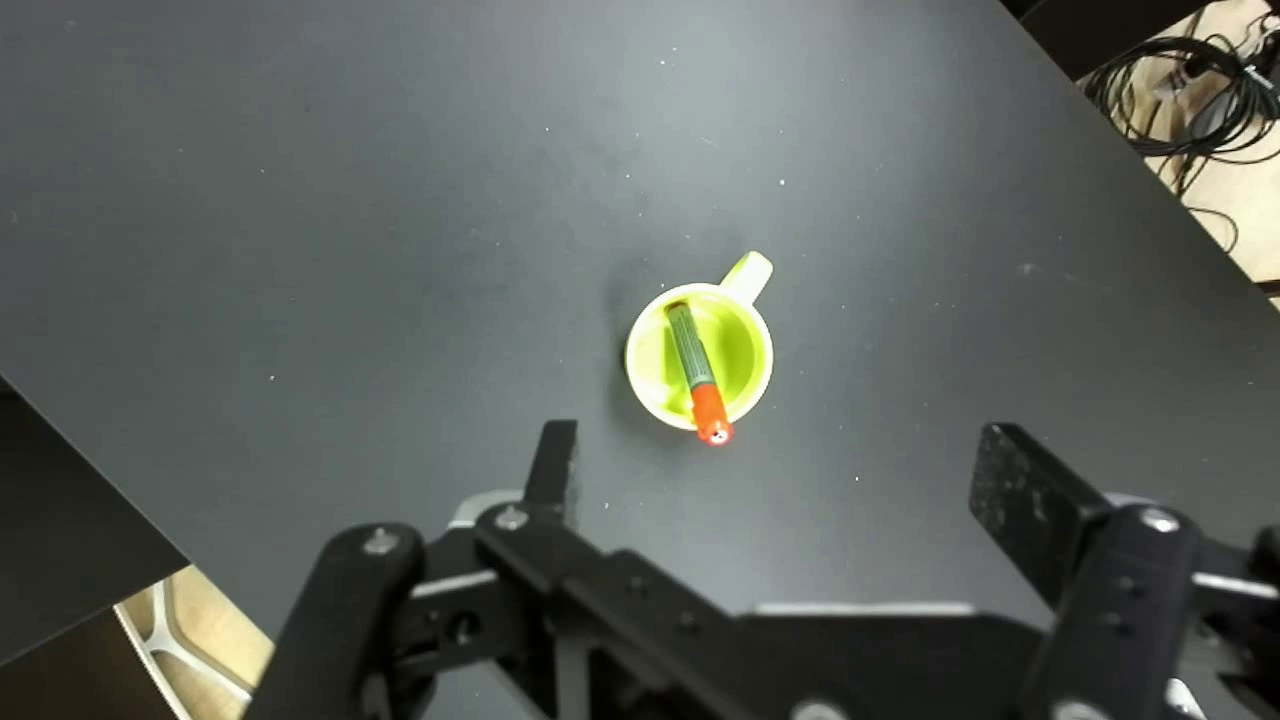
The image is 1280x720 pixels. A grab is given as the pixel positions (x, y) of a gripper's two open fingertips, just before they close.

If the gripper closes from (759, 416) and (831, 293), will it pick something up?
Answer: No

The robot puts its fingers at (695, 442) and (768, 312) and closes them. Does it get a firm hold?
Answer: Yes

